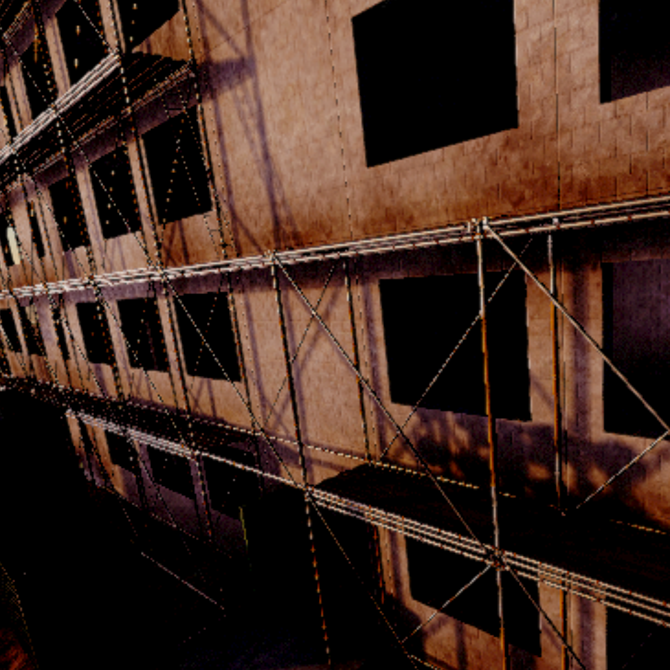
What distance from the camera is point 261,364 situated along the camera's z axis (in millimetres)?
13655

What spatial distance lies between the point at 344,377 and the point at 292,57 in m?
5.70

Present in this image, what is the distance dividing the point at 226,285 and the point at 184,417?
5110 mm

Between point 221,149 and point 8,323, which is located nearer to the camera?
point 221,149

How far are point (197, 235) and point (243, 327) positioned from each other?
261 cm

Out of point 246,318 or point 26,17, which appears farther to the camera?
point 26,17

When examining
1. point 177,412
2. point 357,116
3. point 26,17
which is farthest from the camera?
point 26,17

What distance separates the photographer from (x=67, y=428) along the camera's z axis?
16.0m

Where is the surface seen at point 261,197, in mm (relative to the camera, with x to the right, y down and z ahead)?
(-1433, -2696, 12536)

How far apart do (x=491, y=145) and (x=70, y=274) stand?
1819cm

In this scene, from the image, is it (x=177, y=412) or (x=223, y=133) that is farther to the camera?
(x=177, y=412)

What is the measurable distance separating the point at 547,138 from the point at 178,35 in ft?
31.0

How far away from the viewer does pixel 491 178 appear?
831cm

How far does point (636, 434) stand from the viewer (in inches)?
285

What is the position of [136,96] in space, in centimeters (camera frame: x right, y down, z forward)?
(-455, -543, 1501)

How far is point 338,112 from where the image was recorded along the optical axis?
34.2ft

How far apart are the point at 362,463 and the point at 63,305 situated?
1593 centimetres

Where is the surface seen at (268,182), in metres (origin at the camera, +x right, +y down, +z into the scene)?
(-1.25, -2.92, 12.26)

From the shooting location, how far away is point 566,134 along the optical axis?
291 inches

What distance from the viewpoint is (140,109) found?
52.0 feet

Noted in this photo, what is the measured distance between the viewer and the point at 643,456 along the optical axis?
22.7 ft

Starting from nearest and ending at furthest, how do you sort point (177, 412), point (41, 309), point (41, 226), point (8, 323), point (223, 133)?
point (223, 133) → point (177, 412) → point (41, 226) → point (41, 309) → point (8, 323)

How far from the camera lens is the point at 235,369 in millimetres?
18138
